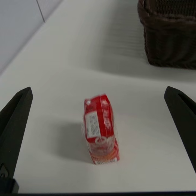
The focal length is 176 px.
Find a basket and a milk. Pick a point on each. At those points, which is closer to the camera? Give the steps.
Basket: at (193, 51), depth: about 25.4 cm
Milk: at (100, 128), depth: about 16.9 cm
Compare the depths: 16.9 < 25.4
Closer to the camera: milk
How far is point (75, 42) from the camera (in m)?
0.392
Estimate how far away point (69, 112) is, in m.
0.288
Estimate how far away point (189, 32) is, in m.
0.218
